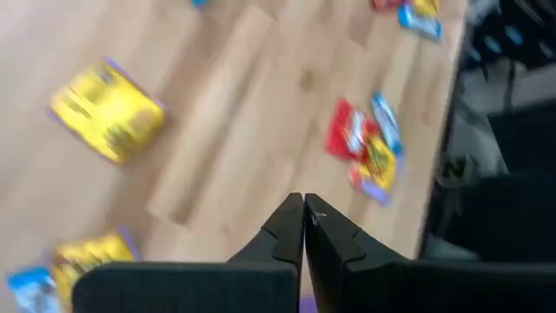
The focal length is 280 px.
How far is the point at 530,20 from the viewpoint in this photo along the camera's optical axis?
23.31 inches

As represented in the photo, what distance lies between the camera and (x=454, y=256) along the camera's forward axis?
16.33 inches

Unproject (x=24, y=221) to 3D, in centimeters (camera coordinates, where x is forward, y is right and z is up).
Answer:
(24.1, -22.1, -5.4)

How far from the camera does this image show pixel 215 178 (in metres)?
0.310

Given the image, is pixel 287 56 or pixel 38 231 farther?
pixel 287 56

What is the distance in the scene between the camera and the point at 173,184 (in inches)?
11.51

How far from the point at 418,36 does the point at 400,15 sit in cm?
4.8

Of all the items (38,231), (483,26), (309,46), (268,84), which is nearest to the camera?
(38,231)

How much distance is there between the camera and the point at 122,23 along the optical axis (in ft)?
0.954

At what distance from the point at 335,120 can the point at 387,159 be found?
9.6 cm

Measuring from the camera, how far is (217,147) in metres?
0.315

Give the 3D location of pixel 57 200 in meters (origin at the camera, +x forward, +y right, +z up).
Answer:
(0.252, -0.201, -0.038)

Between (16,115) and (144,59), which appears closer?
(16,115)

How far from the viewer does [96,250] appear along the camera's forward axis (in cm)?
24.4

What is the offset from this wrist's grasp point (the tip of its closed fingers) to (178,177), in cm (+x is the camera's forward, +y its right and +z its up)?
(18.5, -11.6, -0.1)

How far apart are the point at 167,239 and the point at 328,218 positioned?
24.9 cm

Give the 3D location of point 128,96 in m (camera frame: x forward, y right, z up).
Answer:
(0.271, -0.147, 0.060)

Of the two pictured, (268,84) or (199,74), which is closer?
(199,74)

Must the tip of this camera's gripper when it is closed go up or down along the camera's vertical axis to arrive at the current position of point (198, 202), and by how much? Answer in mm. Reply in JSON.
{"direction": "down", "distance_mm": 27}

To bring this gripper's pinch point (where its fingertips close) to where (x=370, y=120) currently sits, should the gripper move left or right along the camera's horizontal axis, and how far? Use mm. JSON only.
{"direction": "right", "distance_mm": 119}

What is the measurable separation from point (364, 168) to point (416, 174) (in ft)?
0.339

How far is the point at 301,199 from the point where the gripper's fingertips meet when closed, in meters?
0.013

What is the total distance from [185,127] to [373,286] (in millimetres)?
288

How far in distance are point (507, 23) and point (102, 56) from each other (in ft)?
2.539

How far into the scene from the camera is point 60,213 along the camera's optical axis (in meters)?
0.252

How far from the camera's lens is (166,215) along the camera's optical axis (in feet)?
0.939

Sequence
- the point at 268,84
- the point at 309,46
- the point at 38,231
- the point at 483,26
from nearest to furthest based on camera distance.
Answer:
the point at 38,231, the point at 268,84, the point at 309,46, the point at 483,26
